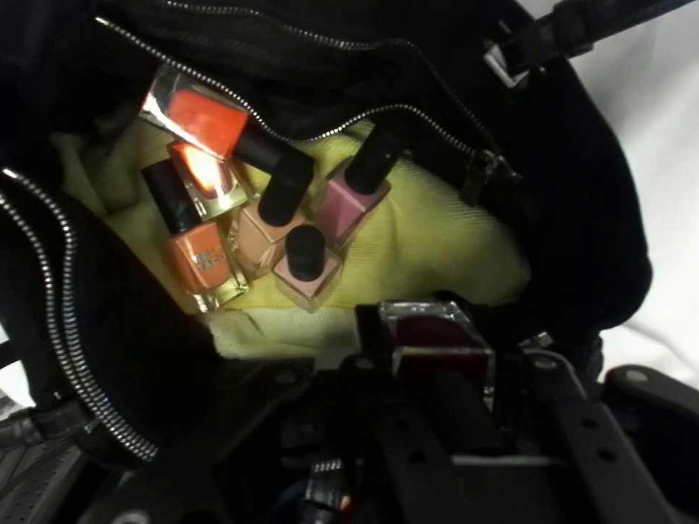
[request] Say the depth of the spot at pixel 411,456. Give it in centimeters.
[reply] 8.8 centimeters
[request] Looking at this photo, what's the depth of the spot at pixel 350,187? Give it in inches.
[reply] 9.8 inches
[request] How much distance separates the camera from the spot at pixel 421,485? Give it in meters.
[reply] 0.080 meters
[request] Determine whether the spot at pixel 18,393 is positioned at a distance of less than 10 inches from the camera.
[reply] no
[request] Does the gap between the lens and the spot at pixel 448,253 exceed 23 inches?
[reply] no
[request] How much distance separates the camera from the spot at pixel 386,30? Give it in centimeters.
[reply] 21.2 centimeters
